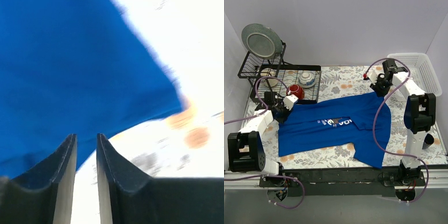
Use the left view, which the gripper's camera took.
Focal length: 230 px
Give me the depth of the blue cloth located at x=19, y=56.
[a] 10.7 centimeters
[b] 16.8 centimeters
[c] 6.8 centimeters
b
Tell which is farther away: the point at x=149, y=47 or the point at x=82, y=175.
[a] the point at x=82, y=175
[b] the point at x=149, y=47
a
Between the blue cloth located at x=19, y=56 and the point at x=94, y=61, what's the distance?
[a] 9.9 centimeters
[b] 6.0 centimeters
b
